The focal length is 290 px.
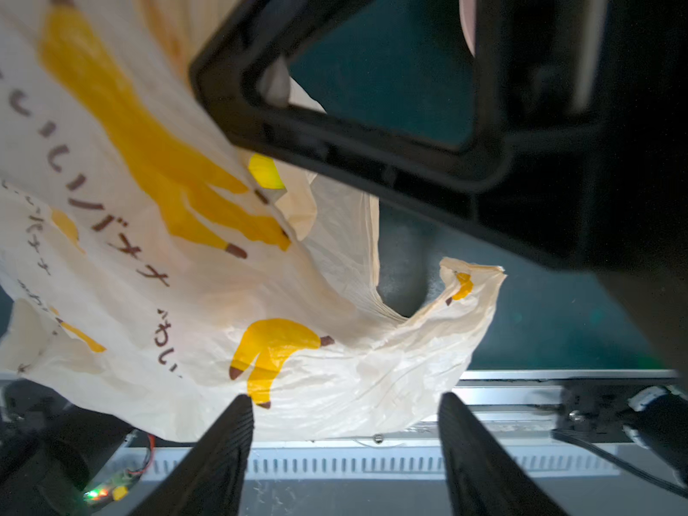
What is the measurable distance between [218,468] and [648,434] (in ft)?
1.399

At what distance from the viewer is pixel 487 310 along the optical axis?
0.165 metres

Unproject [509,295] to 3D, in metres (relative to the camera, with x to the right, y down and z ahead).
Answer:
(0.171, 0.036, 0.297)

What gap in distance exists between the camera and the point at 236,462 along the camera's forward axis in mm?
85

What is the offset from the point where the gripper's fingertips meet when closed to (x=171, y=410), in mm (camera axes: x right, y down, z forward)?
(-102, 35, 76)

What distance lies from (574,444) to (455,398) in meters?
0.360

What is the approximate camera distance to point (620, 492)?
346 mm

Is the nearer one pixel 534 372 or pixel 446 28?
pixel 446 28

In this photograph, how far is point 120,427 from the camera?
299mm

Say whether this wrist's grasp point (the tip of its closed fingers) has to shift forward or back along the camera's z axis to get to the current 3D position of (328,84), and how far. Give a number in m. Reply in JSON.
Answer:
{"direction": "forward", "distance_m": 0.160}

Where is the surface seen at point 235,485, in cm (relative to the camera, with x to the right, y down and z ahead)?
(-3.1, 6.2, 8.6)

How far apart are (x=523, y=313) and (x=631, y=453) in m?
0.219

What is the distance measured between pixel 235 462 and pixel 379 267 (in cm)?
21.9

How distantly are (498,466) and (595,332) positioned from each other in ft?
1.101

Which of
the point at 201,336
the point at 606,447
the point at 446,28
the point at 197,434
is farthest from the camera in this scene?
the point at 606,447

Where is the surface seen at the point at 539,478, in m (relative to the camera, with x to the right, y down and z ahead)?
(0.229, 0.242, 0.341)

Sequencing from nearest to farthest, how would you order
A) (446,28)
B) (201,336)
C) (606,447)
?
(201,336) → (446,28) → (606,447)

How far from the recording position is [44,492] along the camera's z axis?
0.210 meters

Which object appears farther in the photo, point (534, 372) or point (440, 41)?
point (534, 372)

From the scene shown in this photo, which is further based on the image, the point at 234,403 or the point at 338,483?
the point at 338,483

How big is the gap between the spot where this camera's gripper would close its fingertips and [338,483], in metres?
0.311

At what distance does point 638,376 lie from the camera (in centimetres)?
31.8

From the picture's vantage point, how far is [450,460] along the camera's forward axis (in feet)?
0.292

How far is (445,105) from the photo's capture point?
260 mm

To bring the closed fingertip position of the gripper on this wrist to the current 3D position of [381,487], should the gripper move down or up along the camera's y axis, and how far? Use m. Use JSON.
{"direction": "down", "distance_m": 0.201}

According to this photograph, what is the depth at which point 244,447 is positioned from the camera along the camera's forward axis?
3.62 inches

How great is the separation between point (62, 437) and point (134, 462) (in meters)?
0.071
